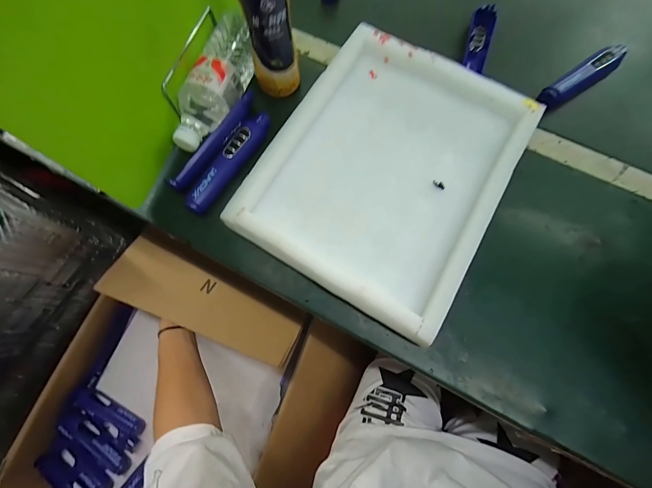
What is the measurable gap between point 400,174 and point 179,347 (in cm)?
43.1

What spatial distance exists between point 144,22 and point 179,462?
0.617 m

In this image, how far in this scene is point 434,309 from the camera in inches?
12.95

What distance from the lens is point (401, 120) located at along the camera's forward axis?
40.8 centimetres

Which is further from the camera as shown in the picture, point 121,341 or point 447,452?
point 121,341

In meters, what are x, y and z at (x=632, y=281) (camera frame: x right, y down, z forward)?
(0.388, 0.047, 0.379)

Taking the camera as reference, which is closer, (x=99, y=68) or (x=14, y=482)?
(x=99, y=68)

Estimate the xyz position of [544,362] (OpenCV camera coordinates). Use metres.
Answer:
(0.271, 0.146, 0.372)

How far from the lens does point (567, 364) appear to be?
368 millimetres

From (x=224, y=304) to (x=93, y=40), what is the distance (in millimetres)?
467

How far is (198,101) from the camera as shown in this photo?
0.414 metres

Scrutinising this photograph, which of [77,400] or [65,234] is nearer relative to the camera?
[65,234]

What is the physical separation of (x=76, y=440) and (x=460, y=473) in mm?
700

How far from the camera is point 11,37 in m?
0.383

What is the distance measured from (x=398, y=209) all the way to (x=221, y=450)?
0.364m

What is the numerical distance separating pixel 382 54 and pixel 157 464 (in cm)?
59.4

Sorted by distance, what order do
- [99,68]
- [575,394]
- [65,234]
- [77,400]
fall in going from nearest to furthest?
[575,394] < [99,68] < [65,234] < [77,400]

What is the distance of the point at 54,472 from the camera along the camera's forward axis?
22.80 inches

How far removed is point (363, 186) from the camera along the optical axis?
0.400 metres

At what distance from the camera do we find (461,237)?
36.2cm

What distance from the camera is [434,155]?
0.397m

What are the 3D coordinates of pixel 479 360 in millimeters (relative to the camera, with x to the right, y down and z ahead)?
(182, 138, 355)

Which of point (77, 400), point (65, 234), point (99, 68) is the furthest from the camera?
point (77, 400)
